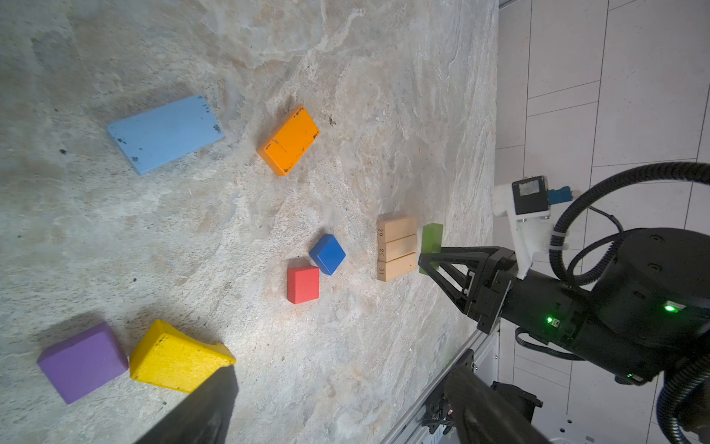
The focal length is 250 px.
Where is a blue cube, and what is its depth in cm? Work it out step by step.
Pixel: (326, 253)
Edges: (316, 244), (340, 263)
Span in pixels = sqrt((340 - 316)^2 + (263 - 244)^2) = 31 px
Real span ≈ 3.4 cm
Depth = focal length * real span / span in pixels = 250 * 3.4 / 31 = 27.4 cm
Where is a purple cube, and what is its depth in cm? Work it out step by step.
Pixel: (85, 361)
Edges: (69, 338), (98, 387)
Span in pixels = sqrt((98 - 69)^2 + (387 - 338)^2) = 57 px
Real span ≈ 3.2 cm
Depth = focal length * real span / span in pixels = 250 * 3.2 / 57 = 14.0 cm
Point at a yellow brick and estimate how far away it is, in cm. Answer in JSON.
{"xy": [173, 363], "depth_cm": 16.5}
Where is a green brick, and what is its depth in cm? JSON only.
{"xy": [432, 232], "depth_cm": 32.6}
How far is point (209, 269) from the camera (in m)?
0.20
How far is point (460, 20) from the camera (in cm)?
43.8
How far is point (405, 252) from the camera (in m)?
0.36
